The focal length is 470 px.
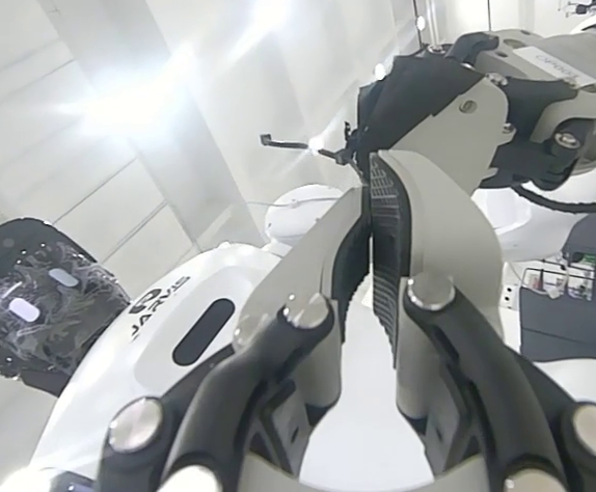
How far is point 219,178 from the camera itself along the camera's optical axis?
572.4 centimetres

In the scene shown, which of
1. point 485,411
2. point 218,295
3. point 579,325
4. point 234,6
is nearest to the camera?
point 485,411

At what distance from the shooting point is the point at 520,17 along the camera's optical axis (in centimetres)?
653.5

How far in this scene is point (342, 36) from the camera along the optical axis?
6138mm

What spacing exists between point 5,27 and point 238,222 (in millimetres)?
3001

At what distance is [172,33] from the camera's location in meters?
4.720

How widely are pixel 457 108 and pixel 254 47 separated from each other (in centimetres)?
575.6

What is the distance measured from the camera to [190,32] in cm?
483.7

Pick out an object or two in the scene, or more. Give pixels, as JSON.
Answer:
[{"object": "zip tie", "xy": [301, 145]}]

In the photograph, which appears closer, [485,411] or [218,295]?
[485,411]

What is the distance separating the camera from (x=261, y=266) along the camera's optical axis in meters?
0.500

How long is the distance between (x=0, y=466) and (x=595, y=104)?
5622 millimetres

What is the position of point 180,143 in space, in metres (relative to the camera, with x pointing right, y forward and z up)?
(-1.307, 5.469, 1.218)

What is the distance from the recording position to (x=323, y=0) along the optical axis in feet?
19.015

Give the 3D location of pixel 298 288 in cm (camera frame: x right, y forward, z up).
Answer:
(0.1, 9.9, -0.8)

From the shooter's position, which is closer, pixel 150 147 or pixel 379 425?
pixel 379 425

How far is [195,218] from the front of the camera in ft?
19.281

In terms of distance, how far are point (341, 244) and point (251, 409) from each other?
4.2cm
